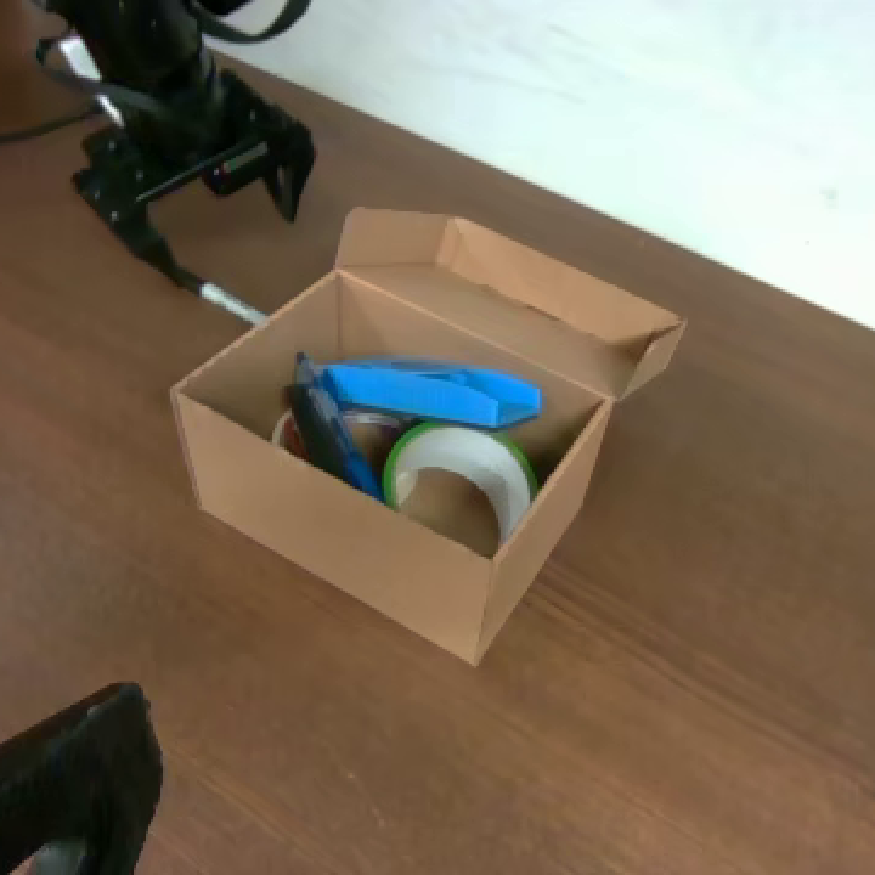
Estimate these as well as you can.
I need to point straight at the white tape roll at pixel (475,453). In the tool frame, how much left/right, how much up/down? 40 mm to the left, 129 mm down
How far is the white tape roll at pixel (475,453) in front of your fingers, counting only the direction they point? about 342 mm
